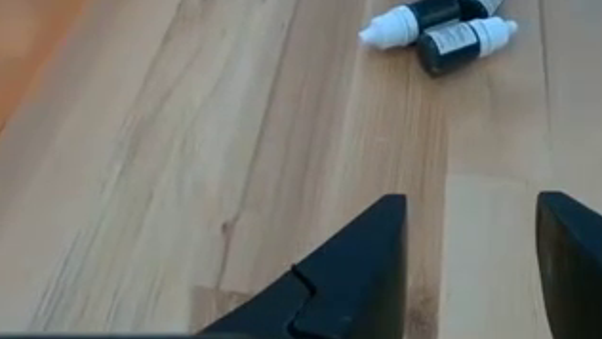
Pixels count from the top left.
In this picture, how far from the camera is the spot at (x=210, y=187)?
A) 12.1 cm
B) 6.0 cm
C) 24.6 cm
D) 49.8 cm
C)
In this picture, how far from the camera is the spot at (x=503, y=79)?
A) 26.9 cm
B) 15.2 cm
A)
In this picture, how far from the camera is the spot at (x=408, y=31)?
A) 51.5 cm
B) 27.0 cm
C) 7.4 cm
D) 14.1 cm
B)
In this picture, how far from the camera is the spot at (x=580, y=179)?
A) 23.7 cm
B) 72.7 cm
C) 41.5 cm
A)
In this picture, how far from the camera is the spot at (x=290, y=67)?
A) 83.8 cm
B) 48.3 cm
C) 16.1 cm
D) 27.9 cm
D)
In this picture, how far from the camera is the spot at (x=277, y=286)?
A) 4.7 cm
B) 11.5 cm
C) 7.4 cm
C)
